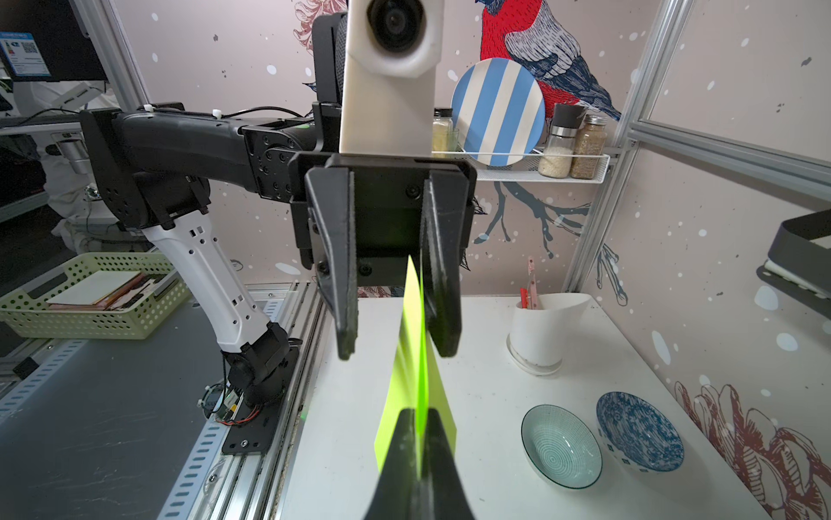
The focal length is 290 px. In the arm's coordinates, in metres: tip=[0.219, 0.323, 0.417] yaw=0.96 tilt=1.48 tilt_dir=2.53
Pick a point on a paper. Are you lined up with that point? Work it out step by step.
Paper: pixel (417, 391)
Where the gripper would land if it went straight down: (418, 423)
Gap right in the picture ≈ -0.001 m
Gap up in the picture ≈ 0.000 m
Picture right, in the arm's axes = (cos(yaw), sin(yaw)) = (cos(0.96), sin(0.96)) = (0.574, 0.819)
Picture up, in the arm's axes = (-sin(yaw), cos(yaw)) = (-0.819, 0.574)
Move = gap right · picture right + gap up · picture up = -0.001 · (0.574, 0.819) + 0.000 · (-0.819, 0.574) = (-0.001, -0.001) m
New position = tip + move = (0.219, 0.323) + (-0.001, -0.001) = (0.218, 0.322) m
Length of the move = √((-0.001)² + (-0.001)²) = 0.001 m
Lined up (within 0.02 m)? 0.001 < 0.02, so yes
